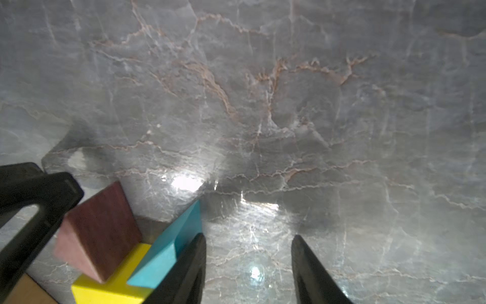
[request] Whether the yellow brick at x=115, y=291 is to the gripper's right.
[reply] No.
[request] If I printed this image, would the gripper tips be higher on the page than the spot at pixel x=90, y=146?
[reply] No.
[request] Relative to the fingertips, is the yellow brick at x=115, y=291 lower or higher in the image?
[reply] Lower.
